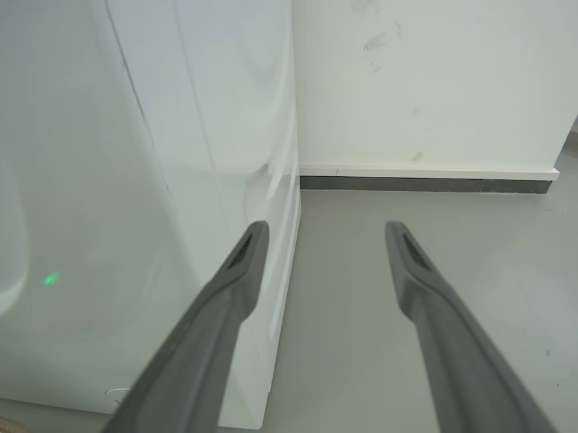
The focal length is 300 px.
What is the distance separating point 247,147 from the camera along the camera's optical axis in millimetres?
284

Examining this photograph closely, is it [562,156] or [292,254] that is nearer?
[292,254]

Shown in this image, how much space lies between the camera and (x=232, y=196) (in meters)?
0.244

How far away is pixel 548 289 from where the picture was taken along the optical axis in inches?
20.55

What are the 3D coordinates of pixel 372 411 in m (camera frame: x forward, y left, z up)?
(0.405, -0.116, -0.273)

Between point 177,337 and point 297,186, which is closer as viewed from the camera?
point 177,337

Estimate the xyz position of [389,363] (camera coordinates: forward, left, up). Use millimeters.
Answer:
(456, -157, -232)

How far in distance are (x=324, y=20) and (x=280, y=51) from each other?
23.4 cm

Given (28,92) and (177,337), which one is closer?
(177,337)

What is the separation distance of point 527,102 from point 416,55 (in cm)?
28.6

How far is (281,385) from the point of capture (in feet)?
1.482

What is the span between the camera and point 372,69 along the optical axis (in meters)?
0.639

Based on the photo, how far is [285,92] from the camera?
48.5cm

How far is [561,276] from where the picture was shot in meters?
0.540

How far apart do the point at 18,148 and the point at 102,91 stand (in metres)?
0.059

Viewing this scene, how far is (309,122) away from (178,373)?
28.63 inches

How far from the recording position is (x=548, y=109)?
0.617 metres

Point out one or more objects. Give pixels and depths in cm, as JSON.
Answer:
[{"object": "white wall", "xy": [421, 90], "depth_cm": 64.2}]
